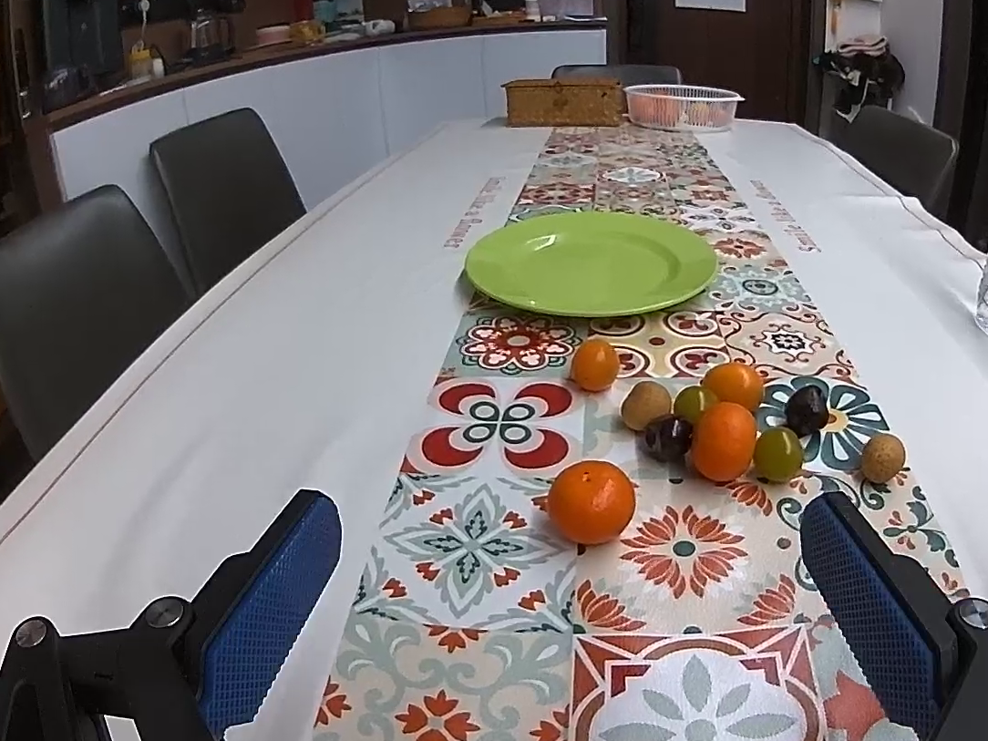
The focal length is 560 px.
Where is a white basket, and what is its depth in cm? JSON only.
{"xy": [655, 105], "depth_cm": 110.8}
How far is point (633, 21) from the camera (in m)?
2.242
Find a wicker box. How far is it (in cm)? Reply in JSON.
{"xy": [533, 101], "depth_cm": 114.3}
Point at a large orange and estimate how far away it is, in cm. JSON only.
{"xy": [589, 499], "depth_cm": 23.6}
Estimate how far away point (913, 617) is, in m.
0.064
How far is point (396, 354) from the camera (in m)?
0.396
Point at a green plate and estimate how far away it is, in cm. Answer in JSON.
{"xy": [584, 262], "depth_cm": 51.2}
